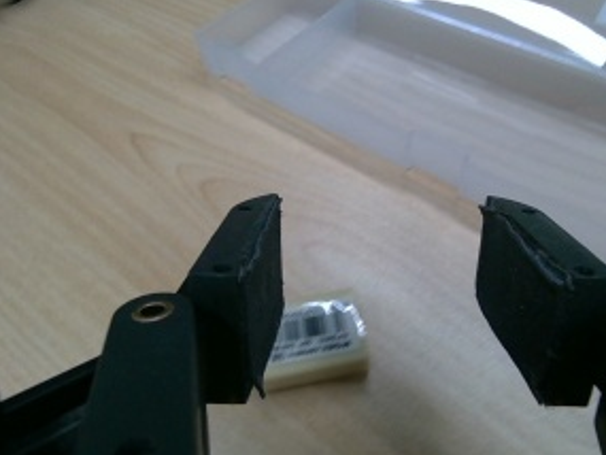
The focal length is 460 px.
Determine whether point (113,262) is positioned farther from the camera than point (432,86). (yes/no) -> no
Point (288,279) and point (581,130): distance? -> 13.5 cm
camera to point (581,130) distance pls -> 18.0 cm
Please tell me the depth of point (147,60) as seen from the camera. -> 23.8 cm
